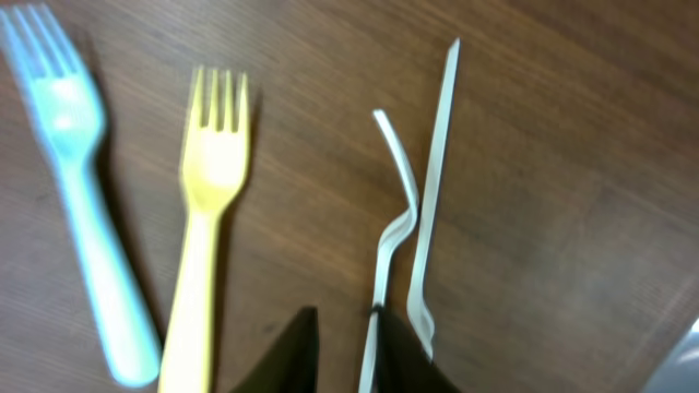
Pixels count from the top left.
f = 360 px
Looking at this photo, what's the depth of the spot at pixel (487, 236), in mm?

165mm.

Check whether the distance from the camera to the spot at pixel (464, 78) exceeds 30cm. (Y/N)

N

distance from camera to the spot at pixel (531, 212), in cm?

16.4cm from the camera.

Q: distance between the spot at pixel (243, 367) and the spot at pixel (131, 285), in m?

My estimate is 0.064m.

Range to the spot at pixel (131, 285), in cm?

Somewhere near 15.3cm.

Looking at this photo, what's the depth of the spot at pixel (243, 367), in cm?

It's 17.0cm away.

